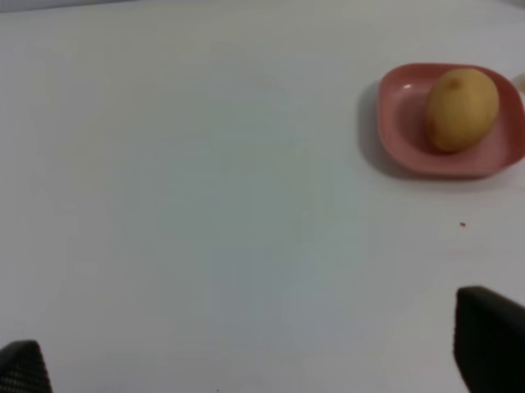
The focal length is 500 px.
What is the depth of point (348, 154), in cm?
48.4
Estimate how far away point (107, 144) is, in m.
0.496
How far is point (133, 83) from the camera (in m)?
0.548
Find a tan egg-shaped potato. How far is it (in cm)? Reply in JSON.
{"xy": [463, 100], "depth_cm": 43.8}
